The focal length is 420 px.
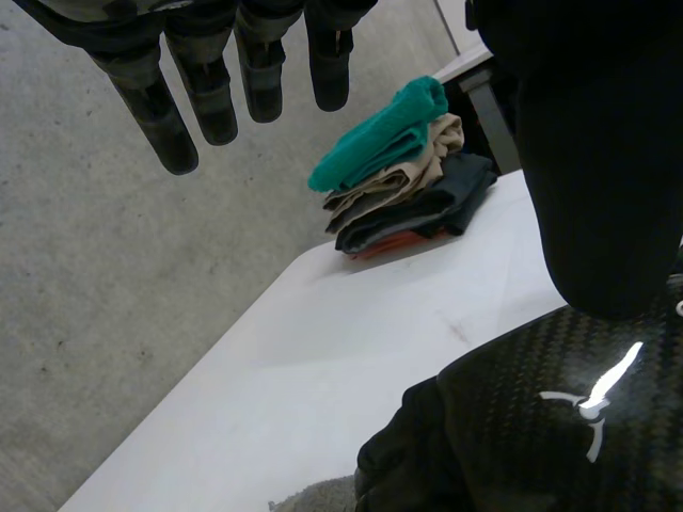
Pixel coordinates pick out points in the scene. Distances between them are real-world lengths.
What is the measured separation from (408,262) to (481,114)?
120.5cm

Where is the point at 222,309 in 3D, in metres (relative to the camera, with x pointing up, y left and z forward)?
(-0.097, 0.232, 0.808)

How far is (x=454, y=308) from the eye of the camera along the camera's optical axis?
0.446 meters

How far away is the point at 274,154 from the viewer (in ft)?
3.376

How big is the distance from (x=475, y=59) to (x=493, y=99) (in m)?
0.164

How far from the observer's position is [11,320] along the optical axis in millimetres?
549

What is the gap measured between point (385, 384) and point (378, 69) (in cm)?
148.2

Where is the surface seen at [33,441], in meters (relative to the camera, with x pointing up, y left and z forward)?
(-0.235, 0.400, 0.538)

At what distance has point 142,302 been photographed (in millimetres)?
690

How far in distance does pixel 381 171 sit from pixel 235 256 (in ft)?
1.346

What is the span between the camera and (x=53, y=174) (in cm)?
63.2

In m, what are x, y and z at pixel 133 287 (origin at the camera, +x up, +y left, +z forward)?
(-0.046, 0.343, 0.685)

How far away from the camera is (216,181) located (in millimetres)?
871

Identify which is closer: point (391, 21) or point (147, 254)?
point (147, 254)

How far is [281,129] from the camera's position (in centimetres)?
107.3

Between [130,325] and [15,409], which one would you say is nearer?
[15,409]

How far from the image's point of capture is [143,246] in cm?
71.5

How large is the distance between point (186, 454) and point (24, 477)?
229mm

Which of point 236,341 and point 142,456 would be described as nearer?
point 142,456

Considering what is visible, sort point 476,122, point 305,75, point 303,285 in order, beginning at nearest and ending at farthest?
point 303,285 → point 305,75 → point 476,122

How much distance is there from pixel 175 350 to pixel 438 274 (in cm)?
46.8

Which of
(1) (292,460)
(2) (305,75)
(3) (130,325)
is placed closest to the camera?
(1) (292,460)

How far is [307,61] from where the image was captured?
123.9 cm
